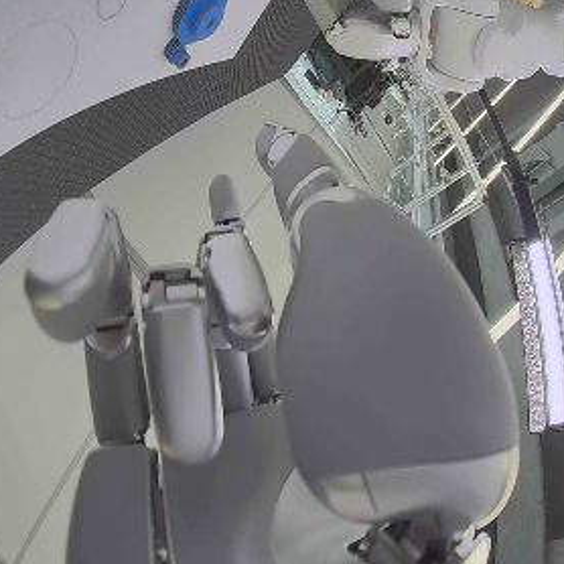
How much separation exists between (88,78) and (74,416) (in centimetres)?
118.4

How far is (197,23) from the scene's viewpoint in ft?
0.660

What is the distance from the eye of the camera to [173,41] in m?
0.218

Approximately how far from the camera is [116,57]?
179 millimetres

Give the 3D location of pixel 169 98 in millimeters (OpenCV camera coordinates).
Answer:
(-160, -199, 327)

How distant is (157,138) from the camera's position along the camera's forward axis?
1.315 ft

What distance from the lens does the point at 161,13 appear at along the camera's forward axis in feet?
0.582

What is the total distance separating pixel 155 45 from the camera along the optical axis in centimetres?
20.7

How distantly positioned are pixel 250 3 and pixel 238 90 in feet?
0.907

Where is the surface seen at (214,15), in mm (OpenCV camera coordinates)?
(-70, -203, 208)

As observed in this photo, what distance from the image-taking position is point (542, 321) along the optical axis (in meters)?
0.463

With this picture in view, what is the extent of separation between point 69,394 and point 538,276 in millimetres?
1603

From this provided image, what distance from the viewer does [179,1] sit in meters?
0.182

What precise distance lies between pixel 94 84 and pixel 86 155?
0.095 meters

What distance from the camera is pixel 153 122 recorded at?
344 mm

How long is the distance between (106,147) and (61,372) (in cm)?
103.6

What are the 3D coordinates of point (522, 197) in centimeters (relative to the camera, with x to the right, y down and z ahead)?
(64.9, -16.3, 54.6)
